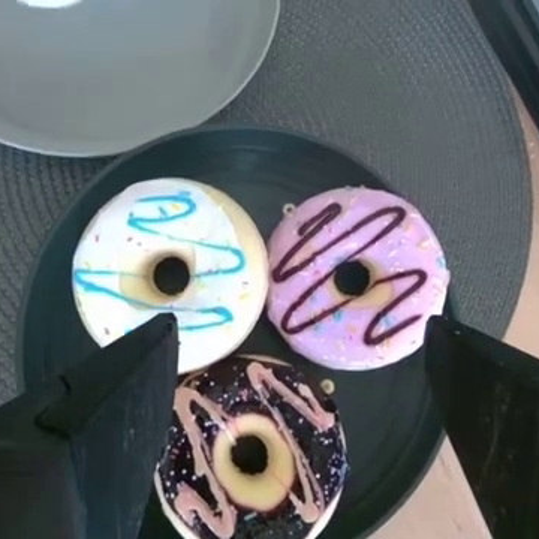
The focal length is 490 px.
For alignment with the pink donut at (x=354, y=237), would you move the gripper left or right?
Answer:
right
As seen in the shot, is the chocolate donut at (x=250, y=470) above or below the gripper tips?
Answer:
below
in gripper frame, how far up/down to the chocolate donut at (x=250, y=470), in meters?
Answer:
down: 0.09
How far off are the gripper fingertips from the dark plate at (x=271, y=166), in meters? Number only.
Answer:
0.15
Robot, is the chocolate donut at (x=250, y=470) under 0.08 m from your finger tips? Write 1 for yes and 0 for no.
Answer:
0
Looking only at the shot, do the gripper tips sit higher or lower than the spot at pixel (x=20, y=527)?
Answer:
higher
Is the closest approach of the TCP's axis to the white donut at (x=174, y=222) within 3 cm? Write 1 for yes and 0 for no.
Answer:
0
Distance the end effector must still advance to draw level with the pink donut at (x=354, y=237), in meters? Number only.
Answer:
0.11
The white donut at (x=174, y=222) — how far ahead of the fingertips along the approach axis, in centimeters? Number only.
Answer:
10
